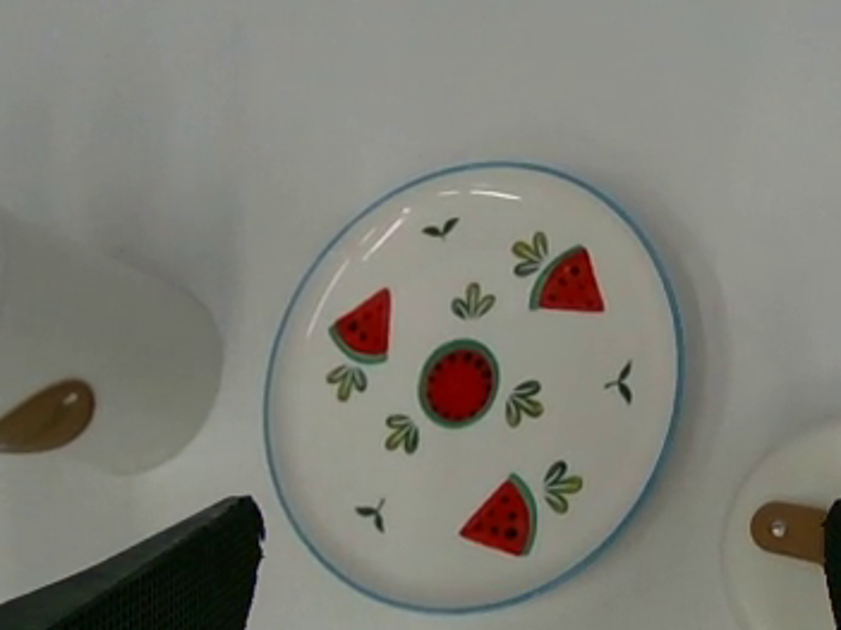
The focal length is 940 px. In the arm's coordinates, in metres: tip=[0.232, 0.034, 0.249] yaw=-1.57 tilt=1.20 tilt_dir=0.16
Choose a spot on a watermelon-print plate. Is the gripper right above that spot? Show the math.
Watermelon-print plate: at (475, 372)
Where the gripper would land: (756, 600)
Offset right in the image ≈ -0.123 m
Offset up in the image ≈ 0.104 m
Image right, in the arm's axes = (cos(yaw), sin(yaw)) = (cos(-1.57), sin(-1.57)) = (0.001, -1.000)
Image up, in the arm's axes = (-sin(yaw), cos(yaw)) = (1.000, 0.001)
Move = offset right × image right + offset up × image up = -0.123 × (0.001, -1.000) + 0.104 × (1.000, 0.001) = (0.104, 0.123) m
New position = tip + move = (0.232, 0.034) + (0.104, 0.123) = (0.336, 0.157) m
Length of the move = √(0.104² + 0.123²) = 0.161 m
Lined up (within 0.02 m)? 0.161 ≥ 0.02, so no
